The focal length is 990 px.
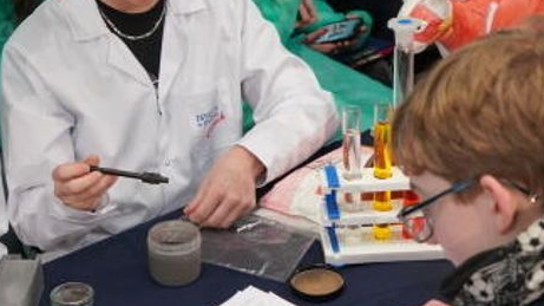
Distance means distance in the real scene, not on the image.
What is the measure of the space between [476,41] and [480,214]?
0.19 meters

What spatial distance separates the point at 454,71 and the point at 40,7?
46.9 inches

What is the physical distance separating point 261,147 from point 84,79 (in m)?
0.40

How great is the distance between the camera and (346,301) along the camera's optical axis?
1523 mm

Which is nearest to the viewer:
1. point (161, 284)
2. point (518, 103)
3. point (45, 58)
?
point (518, 103)

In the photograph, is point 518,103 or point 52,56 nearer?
point 518,103

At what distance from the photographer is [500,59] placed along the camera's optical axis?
3.50 ft

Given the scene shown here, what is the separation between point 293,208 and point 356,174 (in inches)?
6.0

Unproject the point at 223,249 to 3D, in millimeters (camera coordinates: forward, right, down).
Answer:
(1659, -82, 161)

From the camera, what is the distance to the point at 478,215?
1085 mm

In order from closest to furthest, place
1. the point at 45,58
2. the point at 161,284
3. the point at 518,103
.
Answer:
the point at 518,103 < the point at 161,284 < the point at 45,58

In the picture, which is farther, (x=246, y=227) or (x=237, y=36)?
(x=237, y=36)

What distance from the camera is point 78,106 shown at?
6.50 ft

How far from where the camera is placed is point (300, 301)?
4.98 ft

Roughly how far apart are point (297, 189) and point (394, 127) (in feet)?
2.26

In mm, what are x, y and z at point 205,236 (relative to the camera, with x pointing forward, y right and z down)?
(1706, -114, 144)

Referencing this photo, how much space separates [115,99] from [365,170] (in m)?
0.58

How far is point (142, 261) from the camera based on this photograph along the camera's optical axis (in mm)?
1624

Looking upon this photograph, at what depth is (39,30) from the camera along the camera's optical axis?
78.5 inches

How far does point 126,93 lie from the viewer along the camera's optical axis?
2010mm

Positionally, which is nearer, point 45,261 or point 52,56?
point 45,261

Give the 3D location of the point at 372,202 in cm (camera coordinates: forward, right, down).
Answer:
(167, 16, 8)

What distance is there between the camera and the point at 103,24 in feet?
6.55
